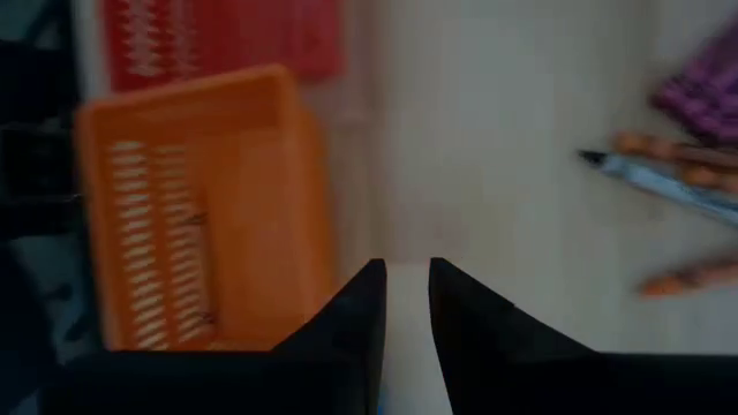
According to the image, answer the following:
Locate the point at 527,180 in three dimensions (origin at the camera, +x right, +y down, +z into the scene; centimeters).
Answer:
(7.8, -1.4, 18.6)

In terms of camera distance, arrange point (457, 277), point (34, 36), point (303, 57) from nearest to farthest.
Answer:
point (457, 277)
point (303, 57)
point (34, 36)

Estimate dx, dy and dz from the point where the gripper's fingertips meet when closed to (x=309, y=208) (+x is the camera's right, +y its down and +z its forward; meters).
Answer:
(-0.037, -0.019, 0.055)

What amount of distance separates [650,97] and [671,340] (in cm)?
11.4

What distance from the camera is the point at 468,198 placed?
7.62 inches

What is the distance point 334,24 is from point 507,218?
0.138 m

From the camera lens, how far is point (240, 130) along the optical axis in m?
0.215

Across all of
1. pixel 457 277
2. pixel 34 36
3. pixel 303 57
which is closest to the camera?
pixel 457 277

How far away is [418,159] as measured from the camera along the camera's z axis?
198 millimetres

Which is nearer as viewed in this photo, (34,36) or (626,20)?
(626,20)

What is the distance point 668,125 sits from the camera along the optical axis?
169 mm

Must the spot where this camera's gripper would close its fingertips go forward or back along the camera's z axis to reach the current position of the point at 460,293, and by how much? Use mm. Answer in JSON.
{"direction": "back", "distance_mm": 26}

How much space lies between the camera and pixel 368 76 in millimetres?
202

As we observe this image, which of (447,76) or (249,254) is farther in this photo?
(249,254)

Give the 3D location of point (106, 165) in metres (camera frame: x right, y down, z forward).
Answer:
(-0.131, -0.022, 0.185)

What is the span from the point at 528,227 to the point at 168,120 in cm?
19.2

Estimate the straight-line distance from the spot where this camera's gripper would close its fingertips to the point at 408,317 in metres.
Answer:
0.105

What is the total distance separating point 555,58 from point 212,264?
8.59 inches

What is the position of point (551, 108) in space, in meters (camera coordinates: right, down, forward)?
(0.087, -0.049, 0.181)

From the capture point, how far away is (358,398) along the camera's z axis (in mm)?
61

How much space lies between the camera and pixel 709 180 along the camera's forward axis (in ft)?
0.533

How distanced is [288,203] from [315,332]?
0.156 metres

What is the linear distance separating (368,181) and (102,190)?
0.133 metres

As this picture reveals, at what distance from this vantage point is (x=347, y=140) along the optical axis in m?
0.207

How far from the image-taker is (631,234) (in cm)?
17.6

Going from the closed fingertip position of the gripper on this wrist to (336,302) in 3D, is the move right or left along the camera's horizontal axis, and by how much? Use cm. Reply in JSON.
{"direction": "left", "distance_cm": 1.8}

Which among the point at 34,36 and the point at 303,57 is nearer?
the point at 303,57
